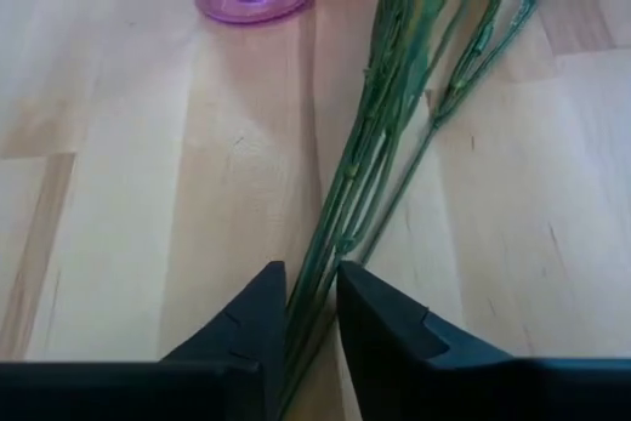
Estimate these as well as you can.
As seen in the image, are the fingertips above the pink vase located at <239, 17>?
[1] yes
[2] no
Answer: [2]
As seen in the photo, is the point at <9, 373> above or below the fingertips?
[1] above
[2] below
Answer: [2]
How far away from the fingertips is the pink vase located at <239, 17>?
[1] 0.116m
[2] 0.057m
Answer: [1]
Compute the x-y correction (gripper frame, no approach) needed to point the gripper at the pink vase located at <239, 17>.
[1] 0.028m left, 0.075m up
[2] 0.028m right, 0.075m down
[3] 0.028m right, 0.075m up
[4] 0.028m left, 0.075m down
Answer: [1]
